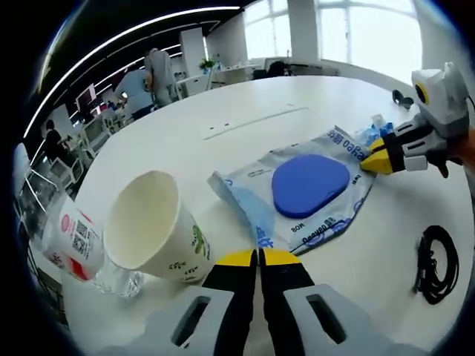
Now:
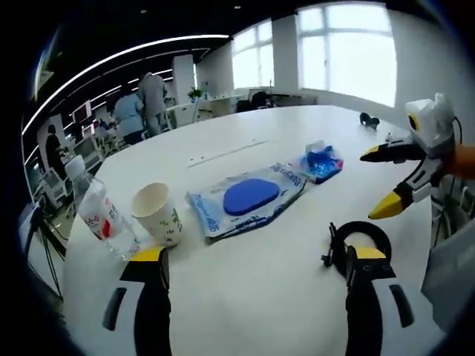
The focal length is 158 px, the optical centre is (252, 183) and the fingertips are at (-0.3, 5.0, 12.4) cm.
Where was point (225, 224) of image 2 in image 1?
[283, 236]
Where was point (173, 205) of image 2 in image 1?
[190, 213]
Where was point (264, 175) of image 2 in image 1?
[323, 149]
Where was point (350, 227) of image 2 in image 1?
[431, 234]
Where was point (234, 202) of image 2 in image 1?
[292, 196]
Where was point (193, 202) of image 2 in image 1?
[226, 188]
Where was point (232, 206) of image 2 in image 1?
[289, 204]
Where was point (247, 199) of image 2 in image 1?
[311, 190]
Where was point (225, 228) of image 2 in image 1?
[286, 243]
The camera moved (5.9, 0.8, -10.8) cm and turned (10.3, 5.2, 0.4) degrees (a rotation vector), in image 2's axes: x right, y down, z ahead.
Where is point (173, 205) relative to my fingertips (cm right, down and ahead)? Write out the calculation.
Match in image 1: (190, 213)
Lens distortion: small
With the camera's turn undone = (190, 213) rotated by (-10.3, -5.2, -0.4) degrees = (169, 246)
Shift in y = 246 − 205 = 41 px
Pixels from centre = 246 − 183 = 63 px
Depth = (focal length × move down − pixels from centre × move ahead) ÷ shift = (158 × 0.8 − 63 × (-10.8)) ÷ 41 = (126.4 − (-680.4)) ÷ 41 = 806.8 ÷ 41 = 19.7 cm
Right of the camera ≈ -10.9 cm
Down from the camera ≈ 3.1 cm
From the fingertips = (right, down, depth) − fingertips = (-10.9, 3.1, 19.7) − (-0.3, 5.0, 12.4) = (-10.6, -1.9, 7.3) cm
Between the fingers? no
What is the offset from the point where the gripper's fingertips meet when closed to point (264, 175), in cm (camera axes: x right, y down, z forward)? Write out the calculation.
Match in image 1: (323, 149)
Lens distortion: too large to triangulate
Depth by eye ≈ 33.3 cm
Right of the camera = (x − centre x) × depth ÷ focal length = (264 − 252) × 33.3 ÷ 158 = 2.5 cm
Down from the camera = (y − centre y) × depth ÷ focal length = (175 − 183) × 33.3 ÷ 158 = -1.7 cm
From the fingertips = (right, down, depth) − fingertips = (2.5, -1.7, 33.3) − (-0.3, 5.0, 12.4) = (2.8, -6.7, 20.9) cm
Between the fingers? no
